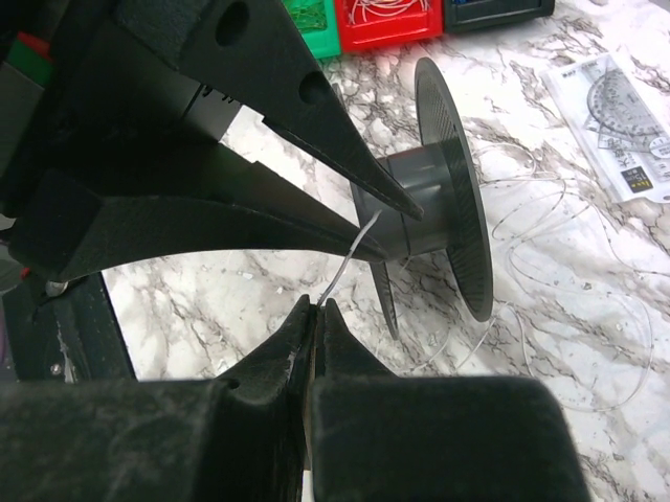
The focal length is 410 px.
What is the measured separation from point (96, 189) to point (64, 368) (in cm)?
47.4

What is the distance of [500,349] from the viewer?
361mm

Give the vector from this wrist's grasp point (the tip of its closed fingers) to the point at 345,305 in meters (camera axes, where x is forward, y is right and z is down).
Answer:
(0.257, 0.013, 0.032)

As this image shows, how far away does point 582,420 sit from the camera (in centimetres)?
32.7

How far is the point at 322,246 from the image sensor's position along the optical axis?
0.137 metres

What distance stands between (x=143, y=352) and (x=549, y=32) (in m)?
0.585

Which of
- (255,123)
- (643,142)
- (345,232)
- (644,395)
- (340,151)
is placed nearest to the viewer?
(340,151)

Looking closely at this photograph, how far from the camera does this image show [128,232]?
0.276ft

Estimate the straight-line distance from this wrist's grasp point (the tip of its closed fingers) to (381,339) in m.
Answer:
0.250

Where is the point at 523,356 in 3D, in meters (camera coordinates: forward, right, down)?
(0.354, 0.161, 0.089)

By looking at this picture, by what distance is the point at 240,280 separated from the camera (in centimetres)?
44.3

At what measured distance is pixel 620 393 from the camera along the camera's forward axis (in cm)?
32.9

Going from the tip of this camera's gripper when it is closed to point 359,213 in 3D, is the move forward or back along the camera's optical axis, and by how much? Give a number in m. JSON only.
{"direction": "forward", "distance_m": 0.129}

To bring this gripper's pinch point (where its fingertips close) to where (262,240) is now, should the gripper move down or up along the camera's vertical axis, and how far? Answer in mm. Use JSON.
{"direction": "up", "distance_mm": 24}

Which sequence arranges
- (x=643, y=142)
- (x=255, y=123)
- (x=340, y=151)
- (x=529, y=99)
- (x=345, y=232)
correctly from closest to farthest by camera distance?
(x=340, y=151) < (x=345, y=232) < (x=643, y=142) < (x=529, y=99) < (x=255, y=123)

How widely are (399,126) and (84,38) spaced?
43.7cm

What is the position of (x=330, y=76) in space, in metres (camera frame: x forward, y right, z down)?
(0.523, -0.010, -0.227)

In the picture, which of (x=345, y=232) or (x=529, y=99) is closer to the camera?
(x=345, y=232)

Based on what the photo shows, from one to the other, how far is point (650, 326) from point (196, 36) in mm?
409

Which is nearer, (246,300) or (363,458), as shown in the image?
(363,458)

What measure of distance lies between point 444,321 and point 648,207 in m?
0.219

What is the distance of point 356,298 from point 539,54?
1.155 ft

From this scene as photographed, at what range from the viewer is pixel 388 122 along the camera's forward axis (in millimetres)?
477

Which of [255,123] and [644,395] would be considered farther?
[255,123]

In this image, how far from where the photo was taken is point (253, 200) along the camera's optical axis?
0.113 m

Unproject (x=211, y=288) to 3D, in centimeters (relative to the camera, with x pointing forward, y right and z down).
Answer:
(44.7, -13.8, 3.7)

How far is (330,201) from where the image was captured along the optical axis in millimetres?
454
